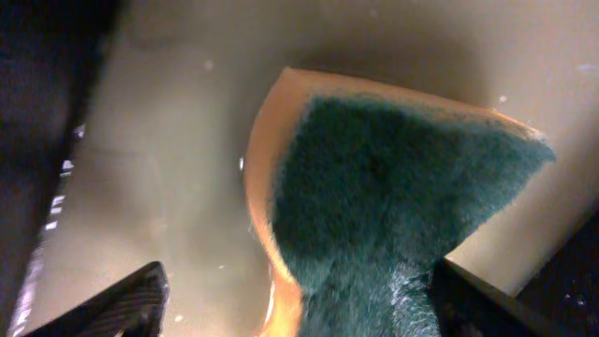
For a straight-on approach to the sponge located at (396,164), what lateral and vertical repositioning does the gripper need first? Answer in centimetres. No need to be exact. -> The move is 2 cm to the right and 4 cm up.
